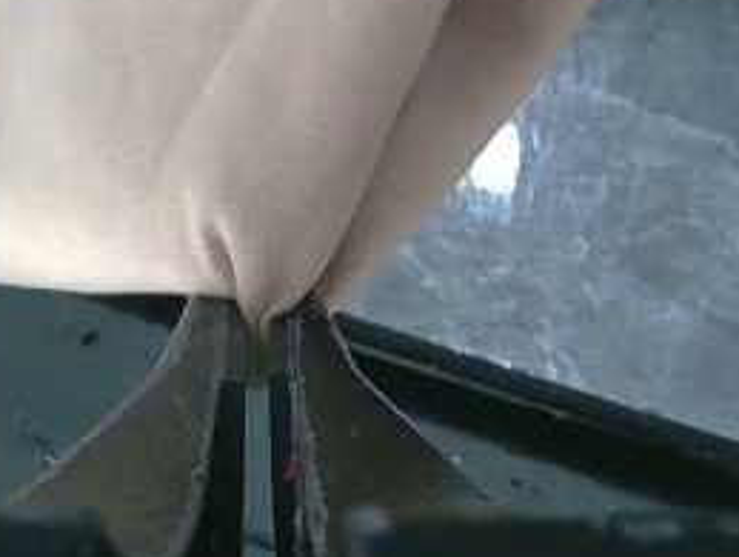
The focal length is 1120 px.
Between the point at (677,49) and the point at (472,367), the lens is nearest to the point at (677,49).
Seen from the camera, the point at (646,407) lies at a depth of 10.2 inches.
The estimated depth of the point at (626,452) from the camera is 10.6 inches.
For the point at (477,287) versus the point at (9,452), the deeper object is the point at (9,452).
